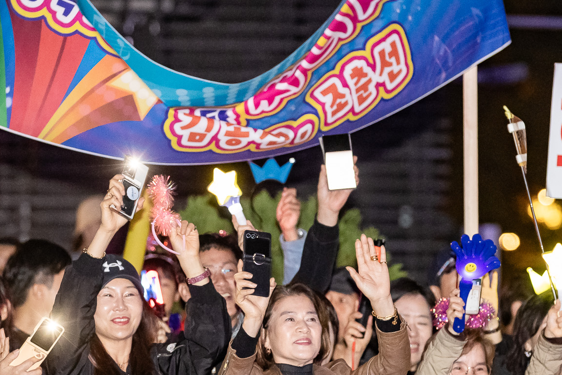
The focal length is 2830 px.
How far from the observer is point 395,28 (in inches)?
600

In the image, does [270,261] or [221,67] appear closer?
[270,261]

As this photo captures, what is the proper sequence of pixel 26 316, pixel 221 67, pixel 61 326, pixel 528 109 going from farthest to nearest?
pixel 528 109 → pixel 221 67 → pixel 26 316 → pixel 61 326

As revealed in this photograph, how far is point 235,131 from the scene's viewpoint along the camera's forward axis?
15.0 m

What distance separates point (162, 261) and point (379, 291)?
309cm

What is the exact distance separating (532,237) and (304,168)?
3608 centimetres

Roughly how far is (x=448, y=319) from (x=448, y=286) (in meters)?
3.82

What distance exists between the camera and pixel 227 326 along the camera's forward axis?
40.7 feet

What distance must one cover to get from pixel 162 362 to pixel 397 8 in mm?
3580

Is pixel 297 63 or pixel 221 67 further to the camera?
pixel 221 67

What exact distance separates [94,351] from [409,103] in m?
3.53

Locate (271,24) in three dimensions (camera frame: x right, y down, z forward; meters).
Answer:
(-0.09, -1.59, 27.70)

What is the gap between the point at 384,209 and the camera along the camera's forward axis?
27.3 m

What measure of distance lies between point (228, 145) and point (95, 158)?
11.7m

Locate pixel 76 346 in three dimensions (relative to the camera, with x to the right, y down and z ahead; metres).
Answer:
(-0.84, 0.66, 11.73)

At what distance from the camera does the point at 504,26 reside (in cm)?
1526

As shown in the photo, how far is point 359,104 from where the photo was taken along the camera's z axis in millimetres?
15118

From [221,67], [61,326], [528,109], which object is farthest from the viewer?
[528,109]

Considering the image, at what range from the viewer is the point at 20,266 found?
14368mm

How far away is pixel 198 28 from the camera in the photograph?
27817 mm

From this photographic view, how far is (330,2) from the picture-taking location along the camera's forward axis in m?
27.7

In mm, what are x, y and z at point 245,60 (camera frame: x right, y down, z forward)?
(-344, -1247, 27865)
